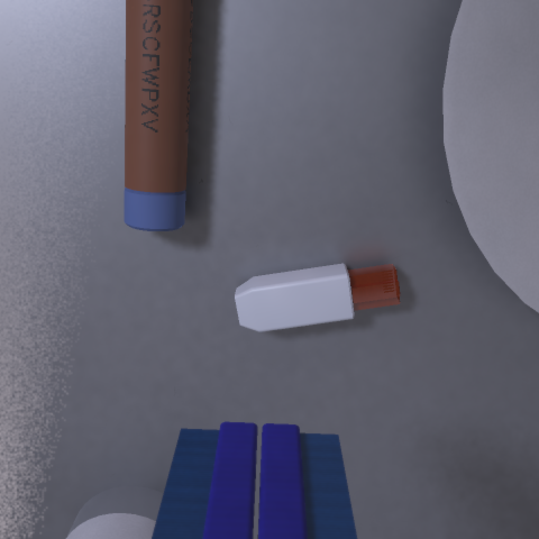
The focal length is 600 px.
Q1. What's the hand-relative offset to the marker? Answer in a sentence.
A1. The arm brings its fingertips to the marker by translating the gripper 3.0 cm left, 5.3 cm up and 8.3 cm forward.

Q2. left or right for the plug
Answer in a sentence.
A2. From the hand's current position, the plug is to the right.

Q3. What left/right and up/down correction puts point <152, 34> dead ahead of the jaws? Answer in a sentence.
A3. To aim the arm at point <152, 34>, jog it 3.0 cm left and 7.3 cm up.

Q4. In this image, how far are the gripper's fingertips from point <387, 120>? Tell me briefly.
A4. Point <387, 120> lies roughly 11.7 cm from the fingertips.

Q5. Estimate how much forward motion is left before the fingertips come level with the plug. Answer in a sentence.
A5. Only counting the approach direction, the plug is forward of the fingertip plane by 8.6 cm.

Q6. Operator check: point <10, 140> left or right of TCP? Tell me briefly.
A6. Relative to the gripper, point <10, 140> is on the left.

Q7. Tool tip moves 14 cm along its heading. Still short of point <10, 140> afterwards? Yes or no?
A7. no

